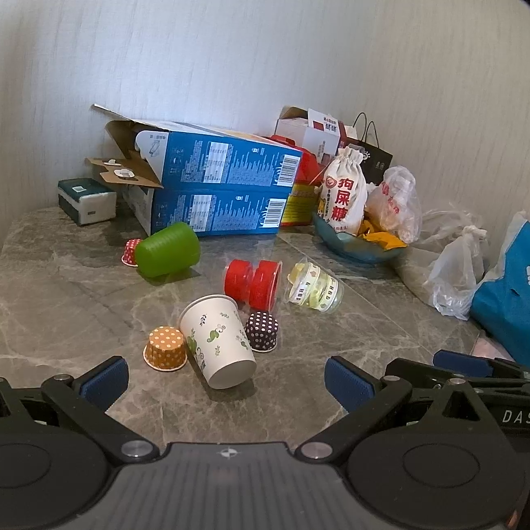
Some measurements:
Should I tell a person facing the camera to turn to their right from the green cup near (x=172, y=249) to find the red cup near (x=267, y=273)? no
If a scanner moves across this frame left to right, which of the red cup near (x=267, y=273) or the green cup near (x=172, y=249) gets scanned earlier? the green cup
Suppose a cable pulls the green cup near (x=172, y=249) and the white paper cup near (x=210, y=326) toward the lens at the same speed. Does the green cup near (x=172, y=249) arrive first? no
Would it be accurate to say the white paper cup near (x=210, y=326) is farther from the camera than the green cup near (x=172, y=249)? no
